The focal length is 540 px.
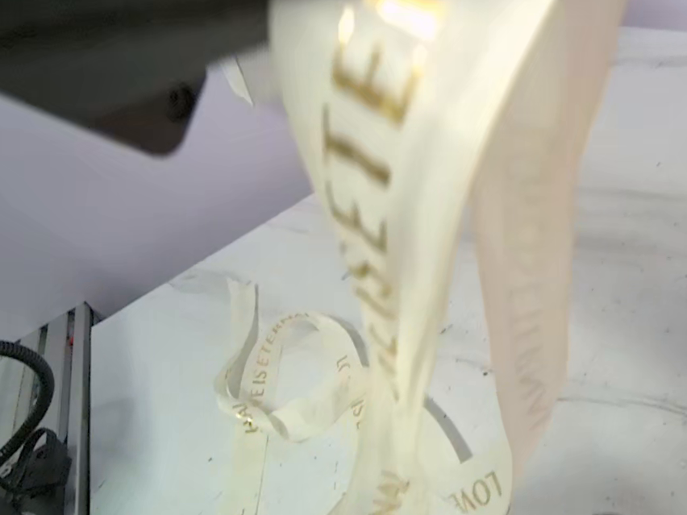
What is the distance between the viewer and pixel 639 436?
0.26 metres

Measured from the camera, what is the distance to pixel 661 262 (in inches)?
13.27

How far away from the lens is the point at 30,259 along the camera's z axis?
2.024 ft

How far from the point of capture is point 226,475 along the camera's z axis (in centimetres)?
36.9

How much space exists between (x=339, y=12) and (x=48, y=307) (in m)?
0.67

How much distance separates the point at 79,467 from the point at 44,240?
262 mm

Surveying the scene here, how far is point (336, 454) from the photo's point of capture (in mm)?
341

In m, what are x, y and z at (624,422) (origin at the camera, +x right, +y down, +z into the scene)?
(0.149, 0.082, 0.271)

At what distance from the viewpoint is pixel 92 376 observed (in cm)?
52.7

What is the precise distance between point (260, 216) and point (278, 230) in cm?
8.4

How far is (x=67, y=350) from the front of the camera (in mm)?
579

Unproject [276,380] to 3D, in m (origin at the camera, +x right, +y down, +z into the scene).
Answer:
(-0.046, 0.084, 0.417)

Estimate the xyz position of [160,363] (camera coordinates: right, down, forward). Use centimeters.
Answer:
(-15.0, 8.3, 49.6)

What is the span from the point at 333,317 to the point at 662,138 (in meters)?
0.32

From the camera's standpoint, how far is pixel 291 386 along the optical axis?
0.40 metres

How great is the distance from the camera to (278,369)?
0.42m

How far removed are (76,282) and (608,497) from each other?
1.875ft
